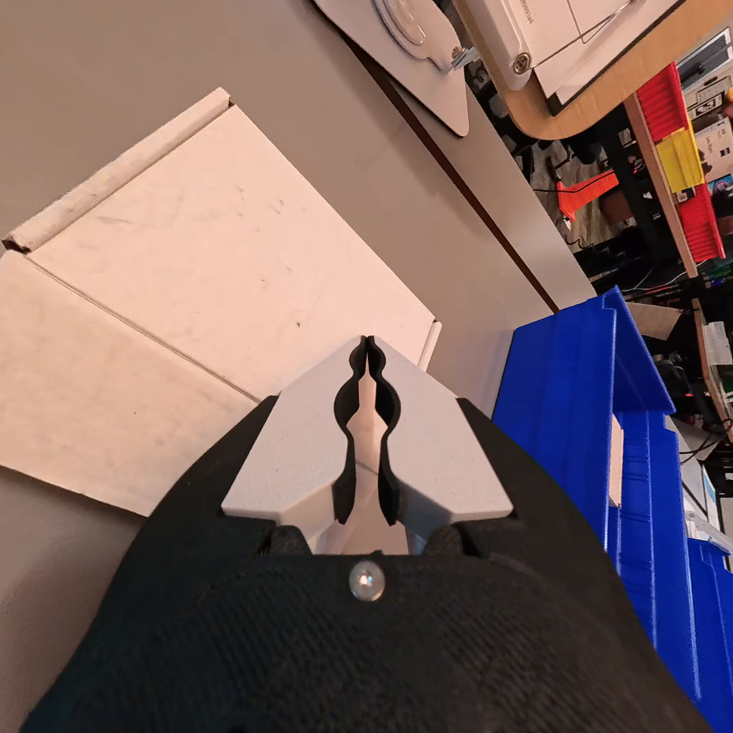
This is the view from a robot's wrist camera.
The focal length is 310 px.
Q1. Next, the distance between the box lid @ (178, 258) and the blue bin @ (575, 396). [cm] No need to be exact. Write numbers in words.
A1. Twenty-nine centimetres

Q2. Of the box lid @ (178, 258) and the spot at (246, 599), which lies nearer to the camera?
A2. The spot at (246, 599)

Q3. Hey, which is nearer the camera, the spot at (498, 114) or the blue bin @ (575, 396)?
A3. The blue bin @ (575, 396)

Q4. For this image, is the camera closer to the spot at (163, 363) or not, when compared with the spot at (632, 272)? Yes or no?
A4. Yes

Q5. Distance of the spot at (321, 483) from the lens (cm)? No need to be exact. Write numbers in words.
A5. Seven centimetres

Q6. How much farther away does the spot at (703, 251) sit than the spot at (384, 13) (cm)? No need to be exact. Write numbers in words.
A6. One hundred twenty-five centimetres

